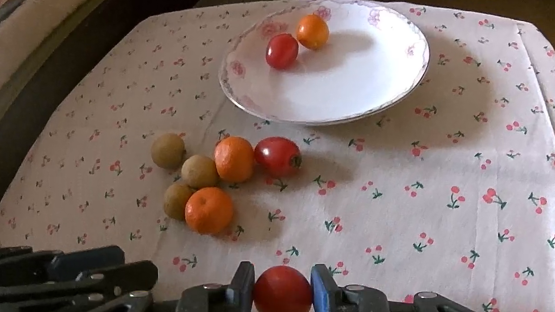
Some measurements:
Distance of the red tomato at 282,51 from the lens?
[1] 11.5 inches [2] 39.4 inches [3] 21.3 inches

1

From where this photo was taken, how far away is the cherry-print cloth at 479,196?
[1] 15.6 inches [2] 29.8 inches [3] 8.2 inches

3

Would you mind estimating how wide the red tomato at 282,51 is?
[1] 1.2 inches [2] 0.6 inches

1

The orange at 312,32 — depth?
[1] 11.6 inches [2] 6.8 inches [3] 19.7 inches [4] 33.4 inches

1

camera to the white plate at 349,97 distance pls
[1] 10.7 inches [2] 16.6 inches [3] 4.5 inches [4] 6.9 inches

1

